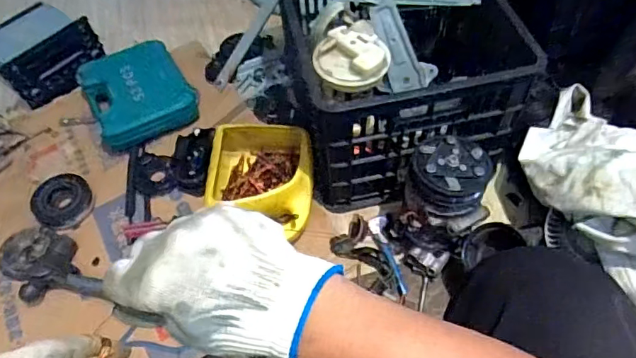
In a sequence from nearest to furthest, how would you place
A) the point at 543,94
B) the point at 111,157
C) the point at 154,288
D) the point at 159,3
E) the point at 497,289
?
the point at 154,288 → the point at 497,289 → the point at 543,94 → the point at 111,157 → the point at 159,3

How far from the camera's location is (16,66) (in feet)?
3.520

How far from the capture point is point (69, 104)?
1100 mm

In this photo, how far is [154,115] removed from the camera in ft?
3.333

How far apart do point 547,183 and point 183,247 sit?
2.139ft

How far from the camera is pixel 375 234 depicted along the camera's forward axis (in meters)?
0.886

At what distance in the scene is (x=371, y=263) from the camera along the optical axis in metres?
0.839

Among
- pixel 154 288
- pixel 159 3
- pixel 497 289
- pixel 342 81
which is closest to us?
pixel 154 288

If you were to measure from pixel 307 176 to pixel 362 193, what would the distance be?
0.405 ft

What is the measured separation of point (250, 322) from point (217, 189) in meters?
0.649

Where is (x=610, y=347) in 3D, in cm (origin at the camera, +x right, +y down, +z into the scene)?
(19.7, 11.4, 33.3)

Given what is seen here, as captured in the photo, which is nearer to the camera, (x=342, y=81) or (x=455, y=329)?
(x=455, y=329)

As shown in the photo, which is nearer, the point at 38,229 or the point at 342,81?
the point at 342,81

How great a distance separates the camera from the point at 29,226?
938 mm

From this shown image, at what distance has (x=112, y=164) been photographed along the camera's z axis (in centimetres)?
101.0

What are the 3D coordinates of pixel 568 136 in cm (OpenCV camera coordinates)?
(43.4, -7.4, 85.8)

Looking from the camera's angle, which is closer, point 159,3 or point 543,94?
point 543,94

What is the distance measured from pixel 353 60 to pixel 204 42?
594 millimetres

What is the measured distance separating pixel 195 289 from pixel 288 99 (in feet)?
2.722

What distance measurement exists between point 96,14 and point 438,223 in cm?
111.5

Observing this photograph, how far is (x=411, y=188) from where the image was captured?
0.756 meters

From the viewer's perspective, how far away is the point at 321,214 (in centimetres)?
90.7

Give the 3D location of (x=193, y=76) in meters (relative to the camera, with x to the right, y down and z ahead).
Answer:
(-0.283, -0.235, 1.127)
